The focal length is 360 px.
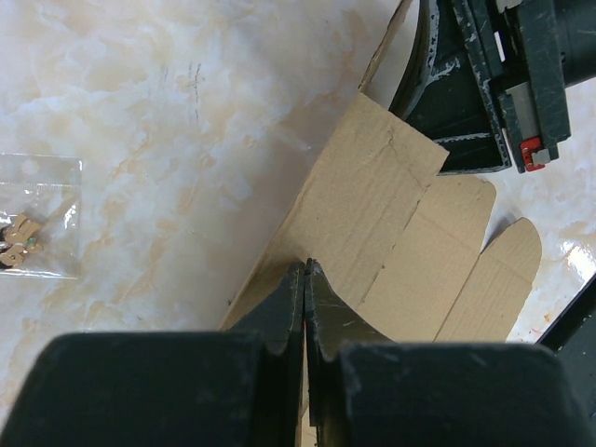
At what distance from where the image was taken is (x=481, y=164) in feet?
0.615

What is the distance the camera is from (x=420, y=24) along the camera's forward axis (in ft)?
0.539

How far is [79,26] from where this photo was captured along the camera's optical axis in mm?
206

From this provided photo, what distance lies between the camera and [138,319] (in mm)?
220

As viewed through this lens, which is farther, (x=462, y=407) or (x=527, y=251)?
(x=527, y=251)

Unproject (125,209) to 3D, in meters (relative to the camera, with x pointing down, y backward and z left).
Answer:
(-0.008, -0.215, 0.106)

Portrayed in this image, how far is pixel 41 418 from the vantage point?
0.030m

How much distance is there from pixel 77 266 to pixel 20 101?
0.320ft

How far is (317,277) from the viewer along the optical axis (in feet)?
0.398

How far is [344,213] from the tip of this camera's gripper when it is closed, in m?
0.029

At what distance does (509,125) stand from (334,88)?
120 mm

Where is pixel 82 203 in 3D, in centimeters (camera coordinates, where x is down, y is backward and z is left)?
(-1.2, -21.0, 12.8)

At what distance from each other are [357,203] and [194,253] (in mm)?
118

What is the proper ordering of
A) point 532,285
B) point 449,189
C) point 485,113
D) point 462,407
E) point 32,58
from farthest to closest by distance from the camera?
point 532,285, point 449,189, point 32,58, point 485,113, point 462,407

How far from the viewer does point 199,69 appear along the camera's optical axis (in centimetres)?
22.2

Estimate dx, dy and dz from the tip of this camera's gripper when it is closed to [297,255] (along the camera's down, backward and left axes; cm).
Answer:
(-0.6, -0.2, 0.3)

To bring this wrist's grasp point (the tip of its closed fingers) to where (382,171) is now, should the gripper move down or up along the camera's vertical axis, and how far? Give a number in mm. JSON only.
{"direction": "up", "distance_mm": 42}

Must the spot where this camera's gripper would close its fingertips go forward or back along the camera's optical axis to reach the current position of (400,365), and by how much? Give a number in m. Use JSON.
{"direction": "back", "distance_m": 0.117}

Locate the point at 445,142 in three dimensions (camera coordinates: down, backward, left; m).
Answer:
(-0.043, -0.188, -0.074)

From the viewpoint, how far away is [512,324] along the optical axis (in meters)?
0.278

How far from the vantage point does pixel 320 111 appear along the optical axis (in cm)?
24.1

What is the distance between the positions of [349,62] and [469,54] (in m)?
0.115

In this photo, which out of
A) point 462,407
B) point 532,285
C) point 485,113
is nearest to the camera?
point 462,407

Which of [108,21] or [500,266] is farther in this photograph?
[500,266]

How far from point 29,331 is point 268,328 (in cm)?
19.8

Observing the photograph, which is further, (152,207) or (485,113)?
(152,207)

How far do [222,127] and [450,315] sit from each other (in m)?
0.208
